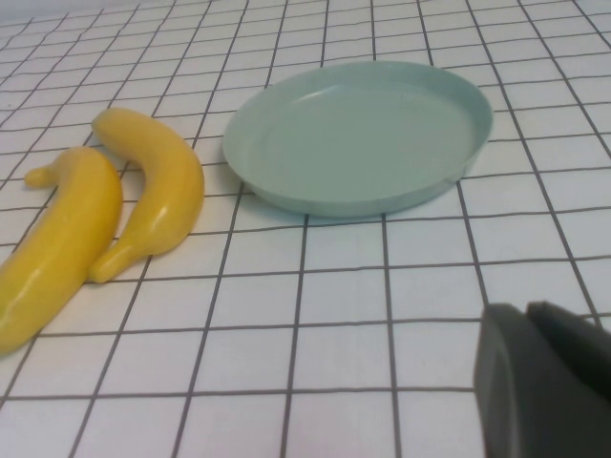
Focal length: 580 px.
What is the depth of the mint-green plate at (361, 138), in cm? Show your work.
Real size ≈ 19.9 cm
Opposite edges: (224, 154), (491, 124)
Apparent size = √((491 − 224)² + (154 − 124)²) = 269 px
Depth = focal length × real size / apparent size = 580 × 19.9 / 269 = 42.9 cm
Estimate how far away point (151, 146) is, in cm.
43.8
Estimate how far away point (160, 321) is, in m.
0.343
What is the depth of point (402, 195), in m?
0.372
